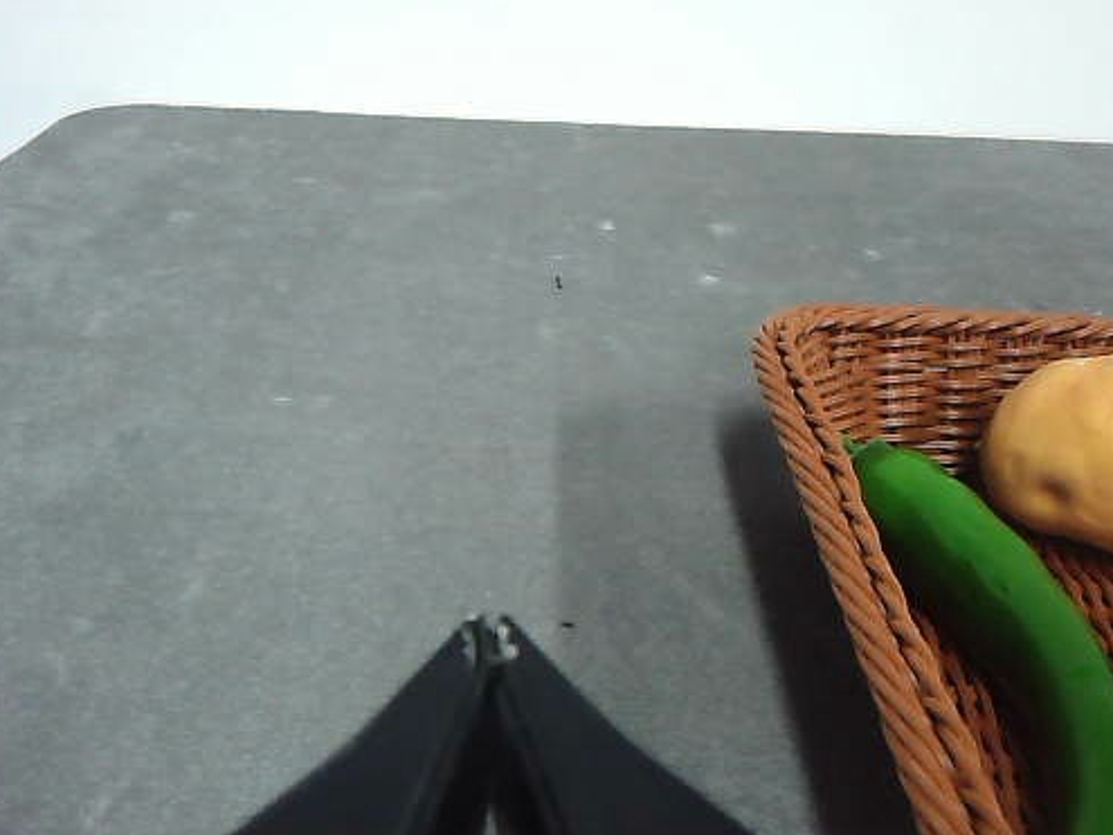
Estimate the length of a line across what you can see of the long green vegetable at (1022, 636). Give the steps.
True span ≈ 3.1 cm
Opposite edges: (972, 663), (1078, 608)
Span in pixels = √((1078 - 972)² + (663 - 608)²) = 119 px
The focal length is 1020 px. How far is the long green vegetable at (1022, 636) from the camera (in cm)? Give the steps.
Distance = focal length × true span / span in pixels = 1020 × 3.1 / 119 = 26.6 cm
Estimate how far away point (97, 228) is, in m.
0.55
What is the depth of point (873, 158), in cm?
69.8
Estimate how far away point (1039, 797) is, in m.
0.24
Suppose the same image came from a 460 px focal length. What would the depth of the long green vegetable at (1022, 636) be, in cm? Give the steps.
Distance = focal length × true span / span in pixels = 460 × 3.1 / 119 = 12.0 cm
